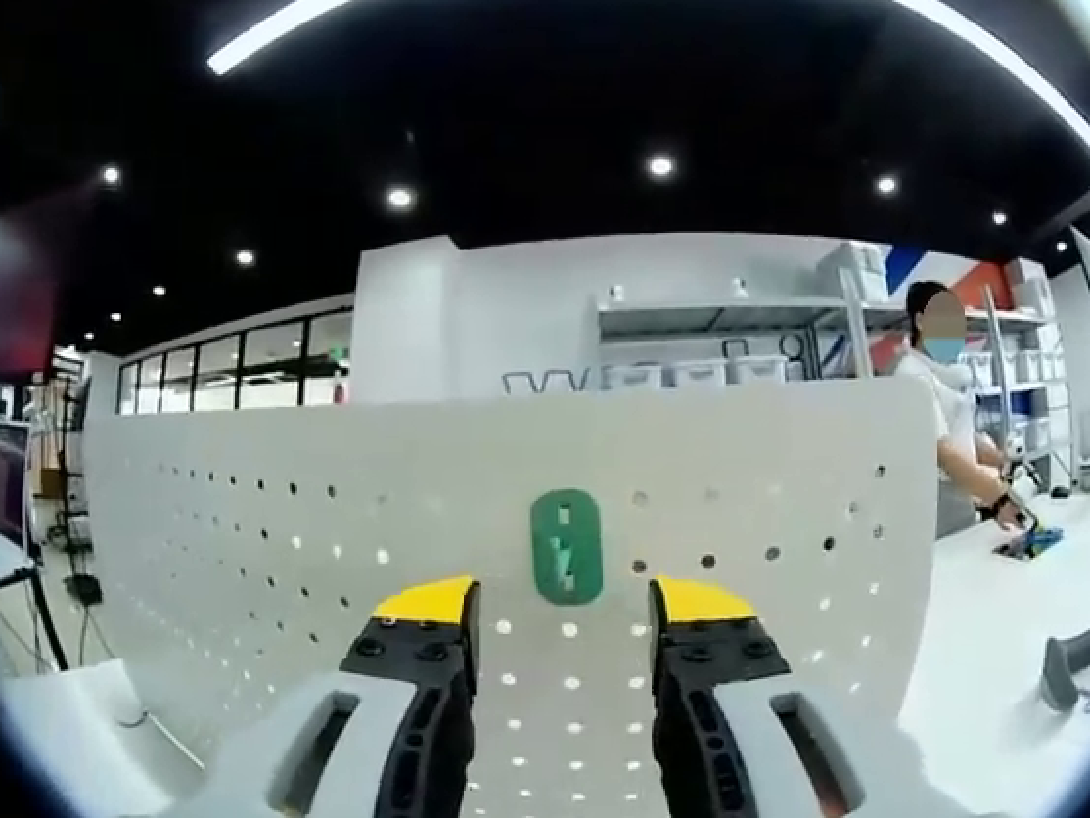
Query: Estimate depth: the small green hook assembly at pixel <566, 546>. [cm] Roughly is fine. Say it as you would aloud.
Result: fourteen centimetres
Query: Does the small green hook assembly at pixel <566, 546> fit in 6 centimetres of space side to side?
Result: yes
